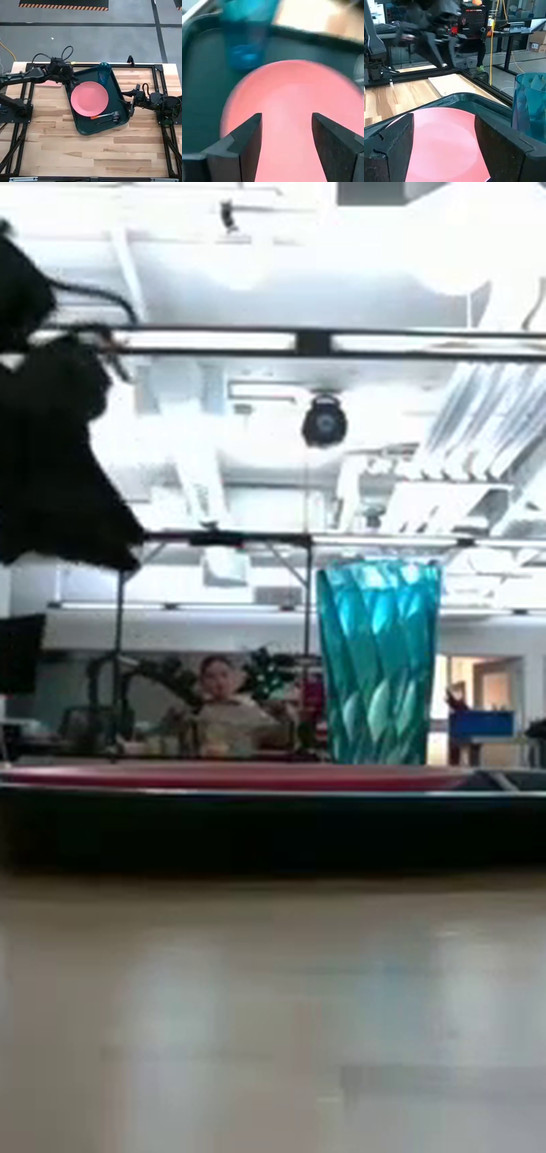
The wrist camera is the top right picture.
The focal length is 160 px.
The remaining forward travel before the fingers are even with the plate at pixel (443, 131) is 23 cm.
